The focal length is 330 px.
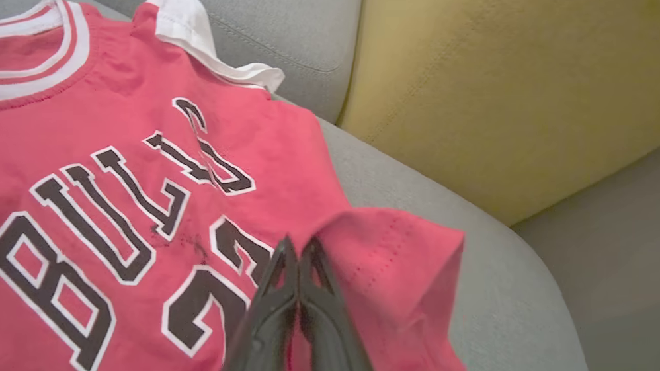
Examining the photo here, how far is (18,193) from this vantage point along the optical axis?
124 mm

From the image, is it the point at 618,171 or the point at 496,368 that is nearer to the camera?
the point at 496,368

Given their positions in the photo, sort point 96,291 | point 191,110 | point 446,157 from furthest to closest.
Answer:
point 446,157
point 191,110
point 96,291

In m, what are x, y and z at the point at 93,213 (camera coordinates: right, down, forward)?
(-0.108, 0.012, 0.136)

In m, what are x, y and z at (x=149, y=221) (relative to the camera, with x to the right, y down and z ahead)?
(-0.088, 0.017, 0.150)

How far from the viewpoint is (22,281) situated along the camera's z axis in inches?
4.31

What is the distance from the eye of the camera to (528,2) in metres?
0.32

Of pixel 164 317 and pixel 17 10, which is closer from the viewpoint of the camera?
pixel 164 317

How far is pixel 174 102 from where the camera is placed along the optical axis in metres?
0.20

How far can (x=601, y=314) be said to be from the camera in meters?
0.41

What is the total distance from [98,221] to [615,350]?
0.62m

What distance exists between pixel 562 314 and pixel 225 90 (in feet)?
1.33

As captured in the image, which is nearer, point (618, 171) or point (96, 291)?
point (96, 291)

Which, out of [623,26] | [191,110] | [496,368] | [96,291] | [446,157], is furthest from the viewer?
[446,157]

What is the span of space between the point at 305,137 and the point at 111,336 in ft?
0.53

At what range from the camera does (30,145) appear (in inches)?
5.58

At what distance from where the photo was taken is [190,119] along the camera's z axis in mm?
191

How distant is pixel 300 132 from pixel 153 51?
0.386 feet

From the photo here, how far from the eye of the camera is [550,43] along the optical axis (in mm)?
333

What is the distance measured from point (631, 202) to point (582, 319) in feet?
0.52

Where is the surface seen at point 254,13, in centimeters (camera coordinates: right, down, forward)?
(-9.5, -21.4, 41.8)

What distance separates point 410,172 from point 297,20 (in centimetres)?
26.1

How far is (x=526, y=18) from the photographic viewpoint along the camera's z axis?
1.064 feet
